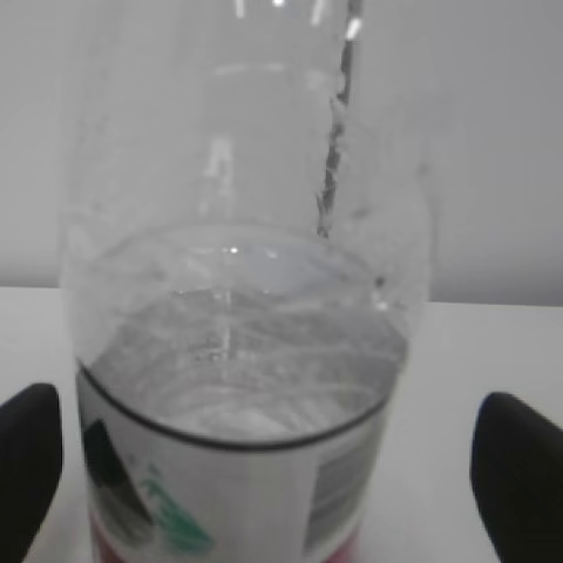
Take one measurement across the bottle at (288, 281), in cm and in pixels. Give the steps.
Real span ≈ 23.0 cm
Edges: (62, 281), (427, 281)
Span in the image = 427 - 62 = 365 px
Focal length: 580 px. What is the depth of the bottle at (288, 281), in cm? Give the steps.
Depth = focal length · real span / span in the image = 580 · 23.0 / 365 = 36.5 cm
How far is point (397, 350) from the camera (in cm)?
30.6
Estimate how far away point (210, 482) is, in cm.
8.6
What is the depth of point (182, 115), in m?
0.308
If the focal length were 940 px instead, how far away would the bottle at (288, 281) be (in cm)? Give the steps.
Depth = focal length · real span / span in the image = 940 · 23.0 / 365 = 59.2 cm
